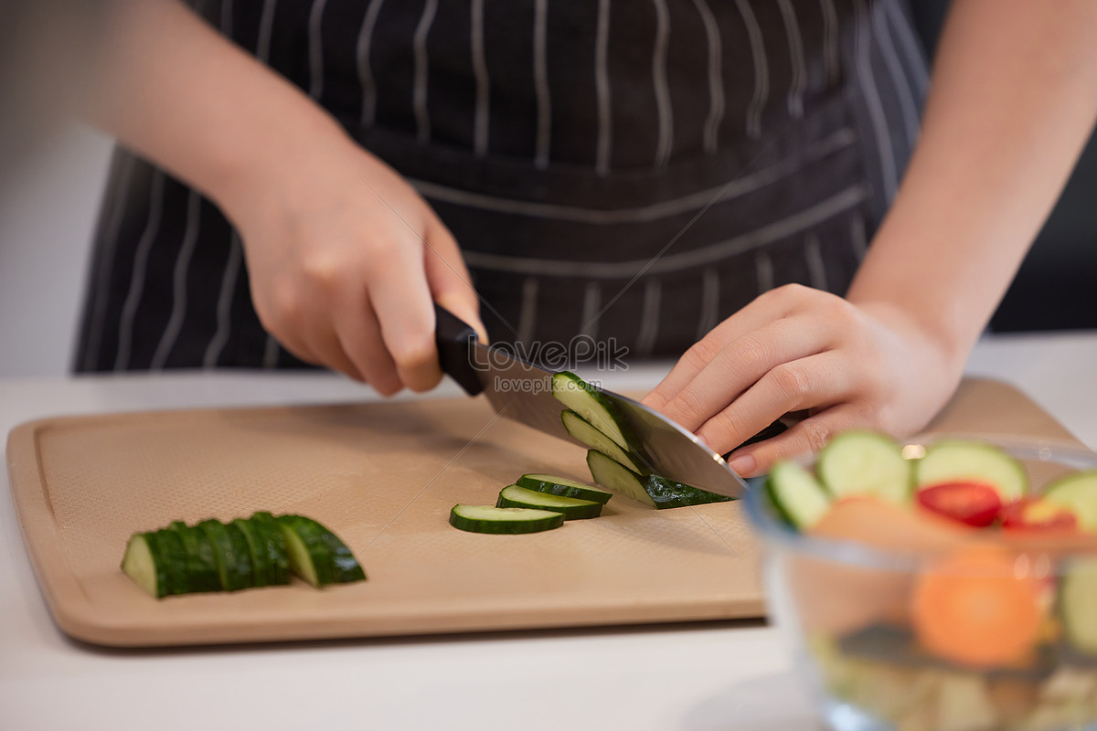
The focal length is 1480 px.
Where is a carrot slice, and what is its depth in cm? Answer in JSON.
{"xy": [977, 608], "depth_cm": 46.2}
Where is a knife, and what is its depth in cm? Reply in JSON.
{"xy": [544, 410], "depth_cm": 81.5}
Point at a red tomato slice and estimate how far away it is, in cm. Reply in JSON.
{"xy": [962, 502], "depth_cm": 51.6}
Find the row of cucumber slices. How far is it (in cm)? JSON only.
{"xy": [238, 556], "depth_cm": 64.8}
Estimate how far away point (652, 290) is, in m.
1.06
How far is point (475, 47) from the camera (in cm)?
98.6
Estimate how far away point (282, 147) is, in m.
0.91
